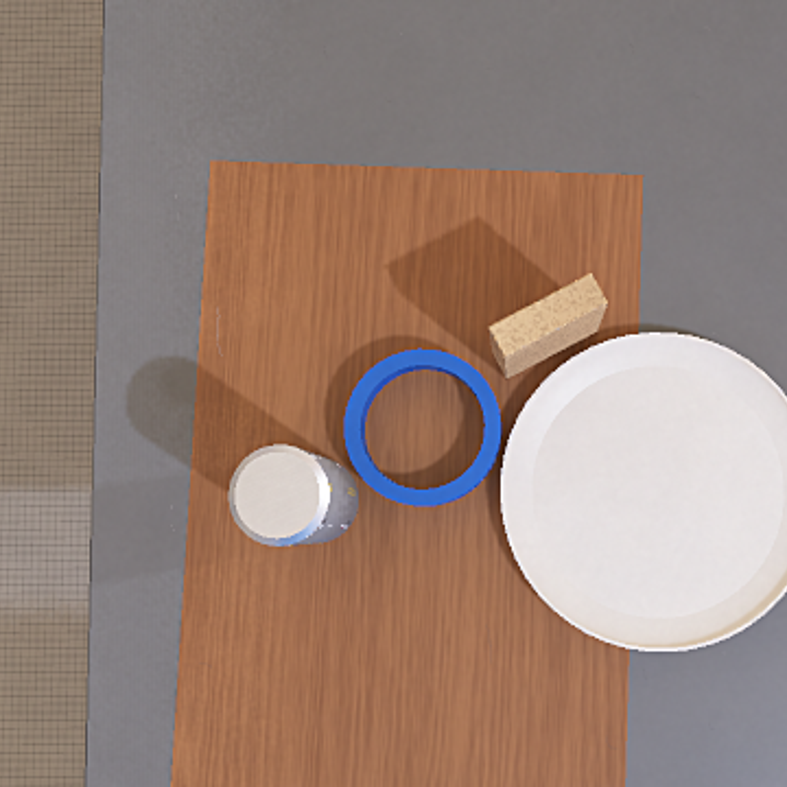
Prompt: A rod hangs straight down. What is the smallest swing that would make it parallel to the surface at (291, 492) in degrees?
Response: About 90 deg

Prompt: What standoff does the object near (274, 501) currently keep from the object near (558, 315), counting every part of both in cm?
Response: About 11.4 centimetres

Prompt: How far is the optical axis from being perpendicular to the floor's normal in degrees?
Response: About 82 deg

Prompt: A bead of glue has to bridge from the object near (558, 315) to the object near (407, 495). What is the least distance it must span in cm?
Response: About 1.2 centimetres

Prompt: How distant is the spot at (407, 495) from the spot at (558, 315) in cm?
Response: About 15.5 centimetres

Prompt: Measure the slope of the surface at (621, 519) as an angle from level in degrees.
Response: About 0 deg

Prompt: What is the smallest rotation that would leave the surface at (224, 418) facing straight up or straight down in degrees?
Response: About 0 deg

